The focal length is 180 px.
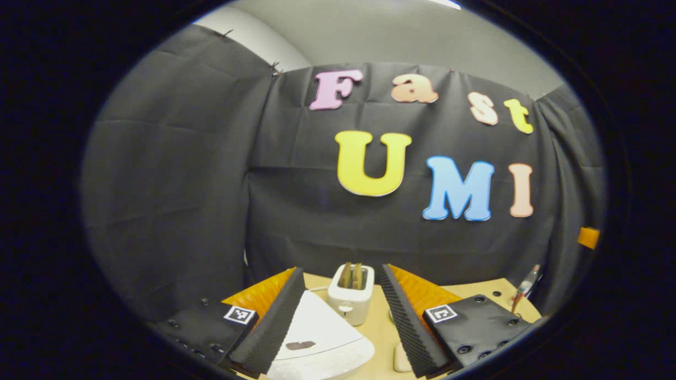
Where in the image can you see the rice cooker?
(320, 344)

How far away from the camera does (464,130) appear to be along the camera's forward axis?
2.149 feet

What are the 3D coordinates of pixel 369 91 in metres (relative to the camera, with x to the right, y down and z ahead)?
(0.167, -0.601, 0.800)

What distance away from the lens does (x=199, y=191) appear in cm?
63.6

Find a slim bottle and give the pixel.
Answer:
[524, 289]

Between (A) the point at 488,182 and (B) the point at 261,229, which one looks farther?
(B) the point at 261,229

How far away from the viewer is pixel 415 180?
2.376ft

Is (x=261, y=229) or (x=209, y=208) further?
(x=261, y=229)

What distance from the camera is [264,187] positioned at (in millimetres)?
899

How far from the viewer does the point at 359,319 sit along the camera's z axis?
40.3cm

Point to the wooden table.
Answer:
(381, 336)

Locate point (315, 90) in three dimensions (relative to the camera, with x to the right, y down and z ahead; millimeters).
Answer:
(-137, -665, 879)

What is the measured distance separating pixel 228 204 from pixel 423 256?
1.018 m

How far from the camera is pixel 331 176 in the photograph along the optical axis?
816 mm

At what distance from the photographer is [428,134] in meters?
0.715

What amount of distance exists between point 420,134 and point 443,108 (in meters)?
0.231

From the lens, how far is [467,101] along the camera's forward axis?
63.8 centimetres

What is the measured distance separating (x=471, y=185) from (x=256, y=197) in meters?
1.110

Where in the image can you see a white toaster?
(350, 295)

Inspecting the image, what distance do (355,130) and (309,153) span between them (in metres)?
0.260
